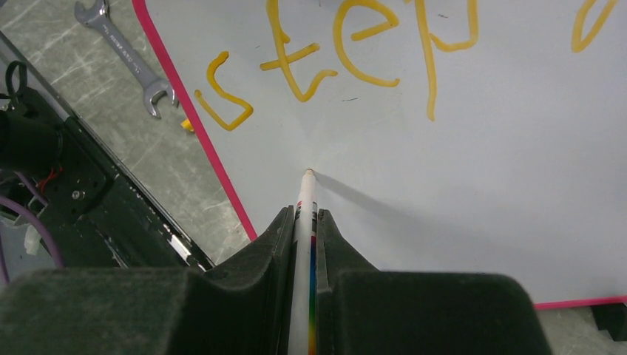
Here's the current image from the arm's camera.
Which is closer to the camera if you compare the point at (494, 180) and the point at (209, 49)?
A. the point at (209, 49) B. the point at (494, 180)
A. the point at (209, 49)
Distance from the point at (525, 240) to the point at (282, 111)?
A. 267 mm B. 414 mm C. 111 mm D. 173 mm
D. 173 mm
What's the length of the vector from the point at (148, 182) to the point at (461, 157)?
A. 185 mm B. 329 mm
B. 329 mm
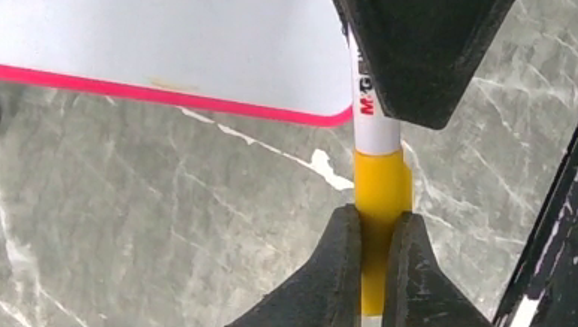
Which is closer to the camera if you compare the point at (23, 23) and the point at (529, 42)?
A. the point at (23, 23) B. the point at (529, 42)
A. the point at (23, 23)
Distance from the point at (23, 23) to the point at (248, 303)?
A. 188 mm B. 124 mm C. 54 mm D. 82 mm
A. 188 mm
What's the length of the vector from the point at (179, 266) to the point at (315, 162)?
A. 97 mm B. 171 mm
A. 97 mm
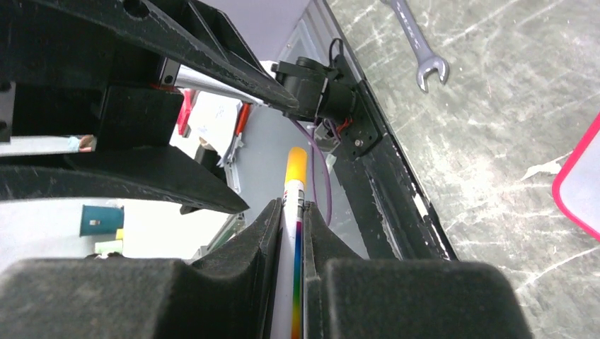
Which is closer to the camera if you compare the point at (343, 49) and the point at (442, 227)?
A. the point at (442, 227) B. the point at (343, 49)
A. the point at (442, 227)
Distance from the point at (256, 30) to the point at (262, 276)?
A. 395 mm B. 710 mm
B. 710 mm
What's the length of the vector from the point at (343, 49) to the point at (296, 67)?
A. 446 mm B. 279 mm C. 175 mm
C. 175 mm
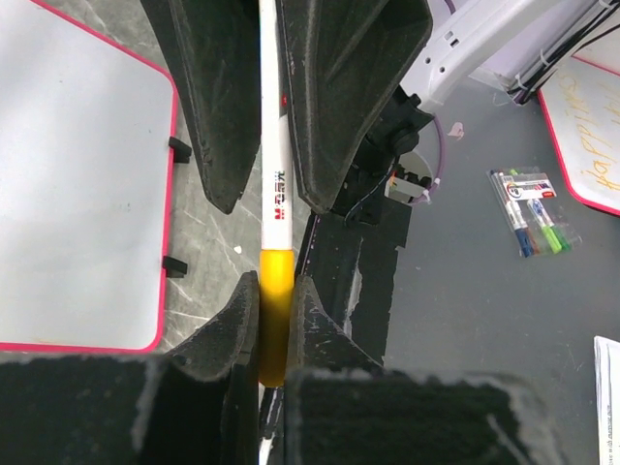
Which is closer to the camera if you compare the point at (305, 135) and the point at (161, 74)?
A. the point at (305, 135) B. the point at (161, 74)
A. the point at (305, 135)
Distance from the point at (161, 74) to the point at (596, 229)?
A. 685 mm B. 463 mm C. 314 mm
A. 685 mm
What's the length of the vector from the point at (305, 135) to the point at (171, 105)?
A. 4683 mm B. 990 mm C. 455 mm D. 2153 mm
C. 455 mm
